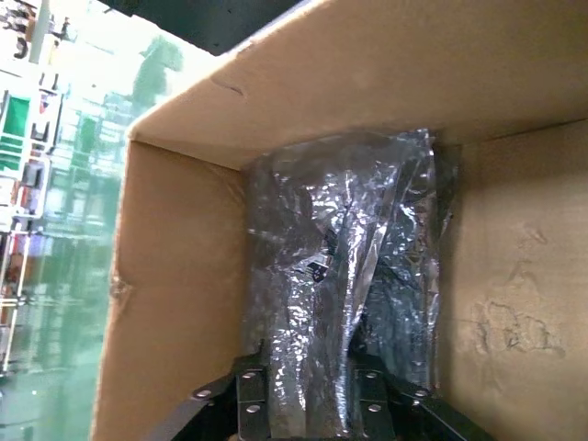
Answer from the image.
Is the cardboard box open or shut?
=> The cardboard box is open.
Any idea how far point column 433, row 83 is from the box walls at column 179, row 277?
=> 20.9 centimetres
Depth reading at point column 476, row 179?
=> 22.0 centimetres
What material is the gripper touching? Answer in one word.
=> Plastic
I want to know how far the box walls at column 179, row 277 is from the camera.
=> 26.7 centimetres
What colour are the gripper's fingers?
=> The gripper's fingers are black.
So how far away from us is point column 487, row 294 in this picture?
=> 20.5 centimetres
